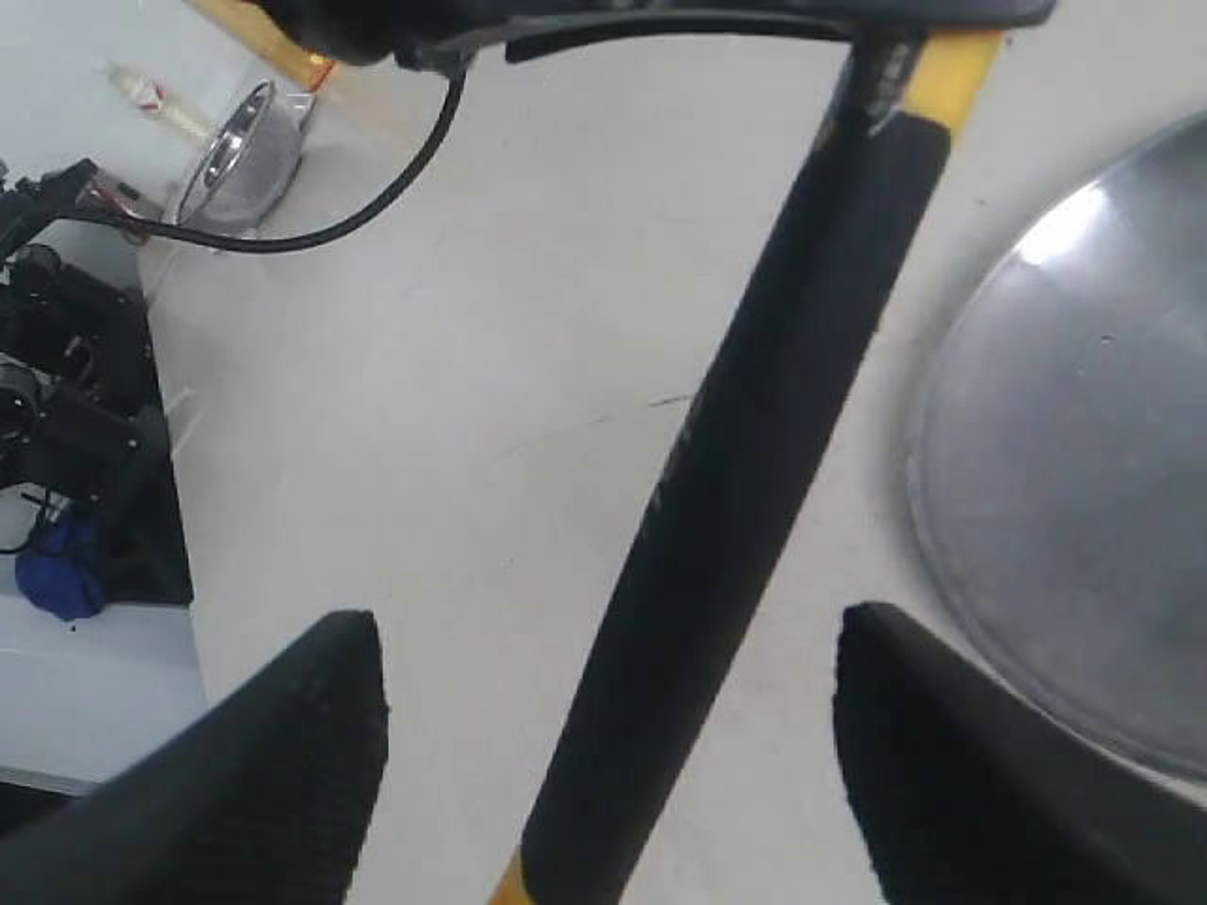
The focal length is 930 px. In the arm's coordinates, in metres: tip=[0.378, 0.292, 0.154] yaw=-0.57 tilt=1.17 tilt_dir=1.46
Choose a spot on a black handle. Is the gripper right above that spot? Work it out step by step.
Black handle: at (755, 511)
Spot straight below the gripper: (665, 693)
Gap right in the picture ≈ 0.020 m
Gap up in the picture ≈ 0.019 m
Picture right, in the arm's axes = (cos(yaw), sin(yaw)) = (cos(-0.57), sin(-0.57)) = (0.842, -0.540)
Picture up, in the arm's axes = (-sin(yaw), cos(yaw)) = (0.540, 0.842)
Move = gap right × picture right + gap up × picture up = 0.020 × (0.842, -0.540) + 0.019 × (0.540, 0.842) = (0.027, 0.005) m
Goal = tip + move = (0.378, 0.292) + (0.027, 0.005) = (0.405, 0.297) m
Length of the move = √(0.027² + 0.005²) = 0.027 m
Lined up (within 0.02 m)? 0.027 ≥ 0.02, so no
